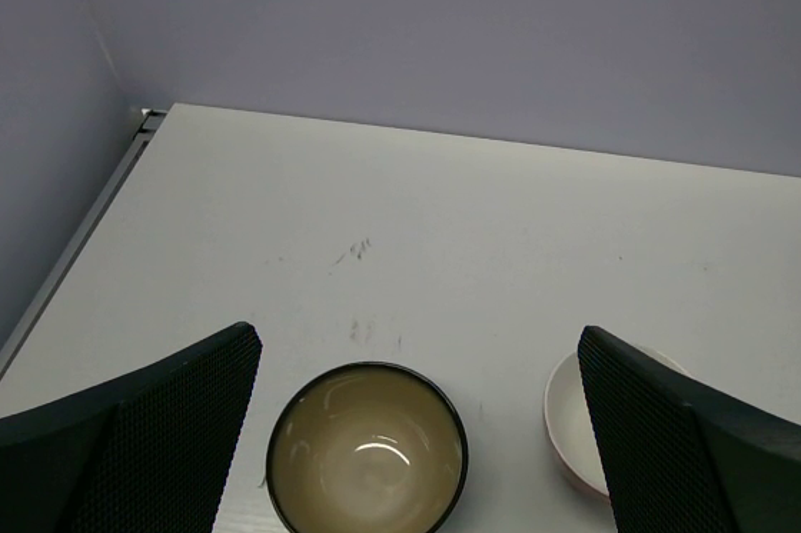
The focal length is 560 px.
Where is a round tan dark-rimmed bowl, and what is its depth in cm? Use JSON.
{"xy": [369, 452], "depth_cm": 39.4}
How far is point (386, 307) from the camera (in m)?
0.485
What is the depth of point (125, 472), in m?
0.088
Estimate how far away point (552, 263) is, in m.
0.522
